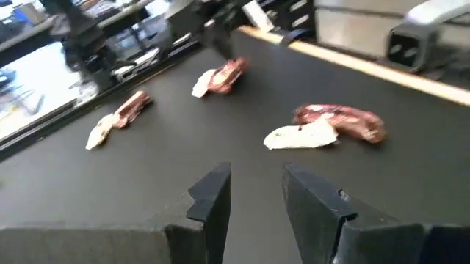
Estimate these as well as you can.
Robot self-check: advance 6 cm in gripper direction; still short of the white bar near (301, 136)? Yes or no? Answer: Yes.
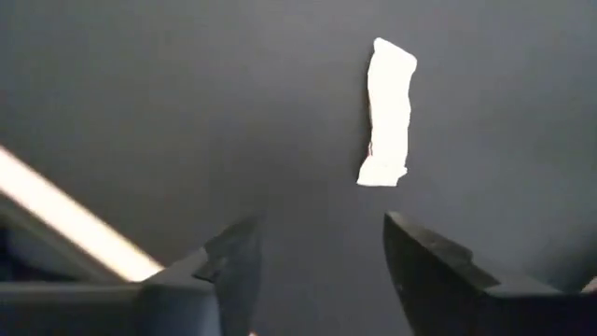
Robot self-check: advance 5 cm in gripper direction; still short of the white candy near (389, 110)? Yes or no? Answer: Yes.
